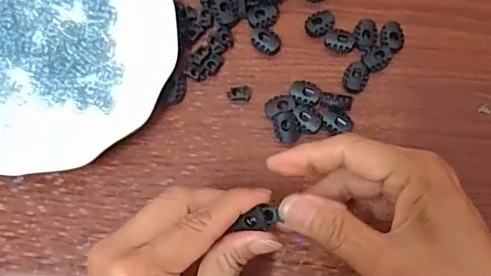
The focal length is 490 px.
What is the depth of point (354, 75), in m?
0.354
